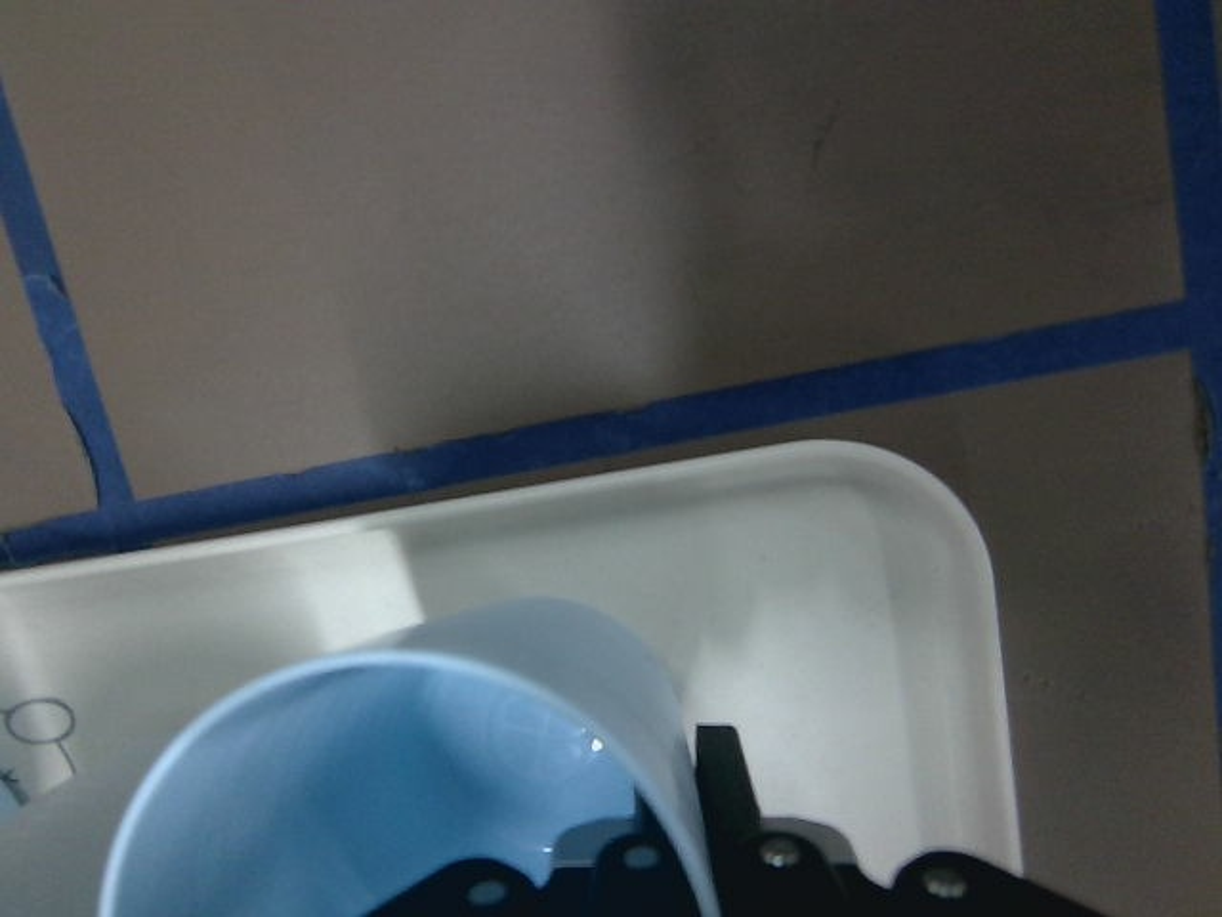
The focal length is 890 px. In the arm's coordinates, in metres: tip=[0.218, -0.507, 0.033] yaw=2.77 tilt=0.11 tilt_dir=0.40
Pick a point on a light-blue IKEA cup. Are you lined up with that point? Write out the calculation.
Light-blue IKEA cup: pixel (510, 725)
Where the gripper would land: (687, 680)
Gap right in the image ≈ -0.037 m
Gap up in the image ≈ -0.004 m
Image right, in the arm's axes = (cos(yaw), sin(yaw)) = (cos(2.77), sin(2.77)) = (-0.932, 0.363)
Image up, in the arm's axes = (-sin(yaw), cos(yaw)) = (-0.363, -0.932)
Move = gap right × image right + gap up × image up = -0.037 × (-0.932, 0.363) + (-0.004) × (-0.363, -0.932) = (0.036, -0.010) m
New position = tip + move = (0.218, -0.507) + (0.036, -0.010) = (0.254, -0.517) m
Distance to move = √(0.036² + (-0.010)²) = 0.037 m
Lined up (within 0.02 m)? 0.037 ≥ 0.02, so no
